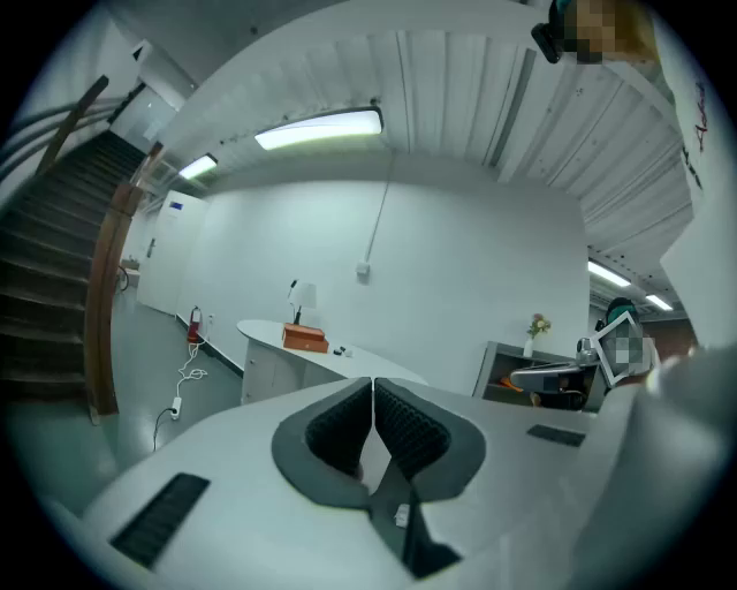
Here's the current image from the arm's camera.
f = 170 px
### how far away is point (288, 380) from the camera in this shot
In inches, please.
35.8 inches

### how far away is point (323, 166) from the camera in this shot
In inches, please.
65.6 inches

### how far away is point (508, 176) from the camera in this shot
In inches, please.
44.1 inches

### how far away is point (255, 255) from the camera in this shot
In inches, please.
65.2 inches

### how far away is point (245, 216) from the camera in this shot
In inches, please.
71.8 inches

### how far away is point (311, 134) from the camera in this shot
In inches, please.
41.9 inches

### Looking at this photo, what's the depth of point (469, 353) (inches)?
42.9 inches

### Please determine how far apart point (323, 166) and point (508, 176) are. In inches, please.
73.6 inches

